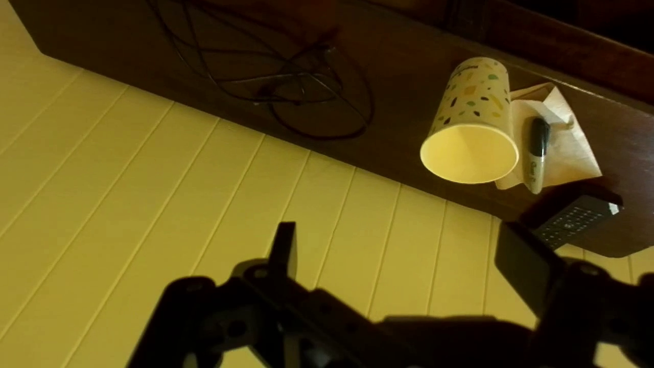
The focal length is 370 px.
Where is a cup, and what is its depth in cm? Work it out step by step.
Position in the image: (468, 150)
Opposite edges: (457, 182), (505, 67)
Apparent size = sqrt((505 - 457)**2 + (182 - 67)**2) = 125 px
Real size ~ 12.5 cm
Depth = focal length * real size / apparent size = 370 * 12.5 / 125 = 37.0 cm
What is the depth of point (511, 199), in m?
0.571
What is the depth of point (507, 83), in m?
0.379
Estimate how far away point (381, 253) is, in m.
0.568
